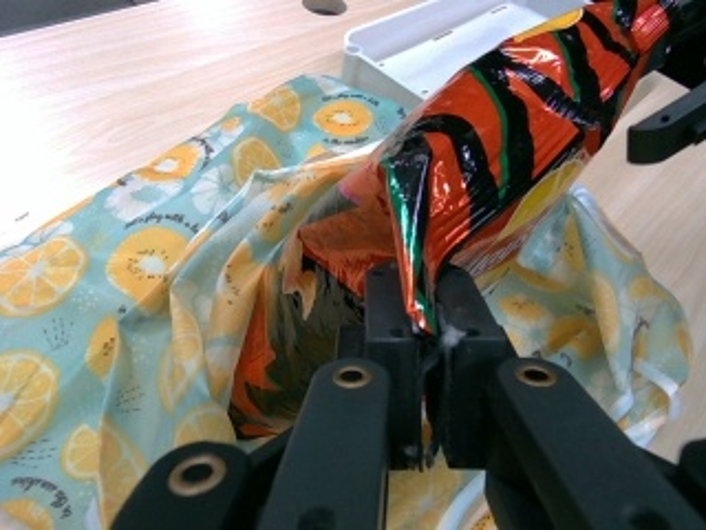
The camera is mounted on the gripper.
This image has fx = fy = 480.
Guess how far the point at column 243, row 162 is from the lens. Estimated at 33.5cm.
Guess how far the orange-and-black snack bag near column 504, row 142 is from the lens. Estimated at 10.1cm.
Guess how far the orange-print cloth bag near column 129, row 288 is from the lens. Estimated at 26.4cm.
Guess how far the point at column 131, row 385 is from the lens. Estimated at 24.3cm.
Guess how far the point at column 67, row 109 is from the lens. Estimated at 37.5cm.
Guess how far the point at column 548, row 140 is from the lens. Estimated at 10.5cm.
